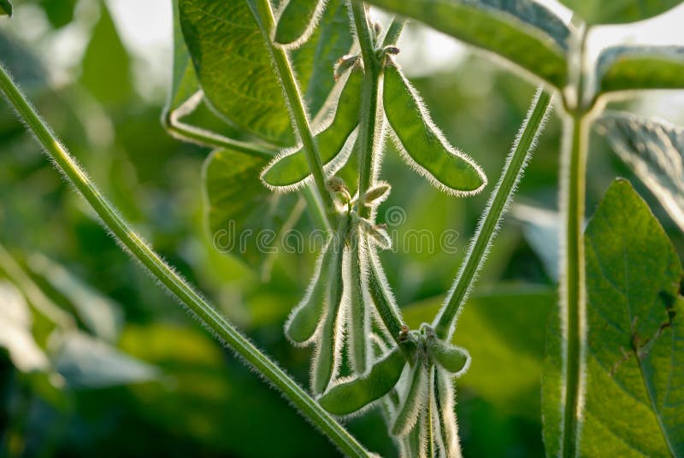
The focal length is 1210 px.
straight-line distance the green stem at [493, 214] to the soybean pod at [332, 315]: 4.6cm
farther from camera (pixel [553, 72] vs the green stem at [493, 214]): The green stem at [493, 214]
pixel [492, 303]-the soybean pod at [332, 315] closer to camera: The soybean pod at [332, 315]
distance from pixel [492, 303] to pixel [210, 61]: 13.6cm
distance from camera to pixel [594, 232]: 30.8cm
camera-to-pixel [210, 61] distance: 32.5cm
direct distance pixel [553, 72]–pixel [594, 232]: 8.1cm
